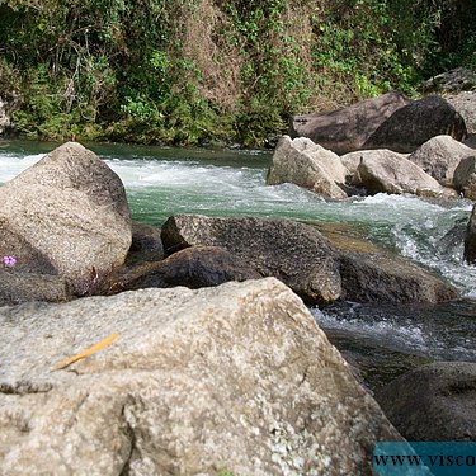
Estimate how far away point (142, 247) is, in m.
5.707
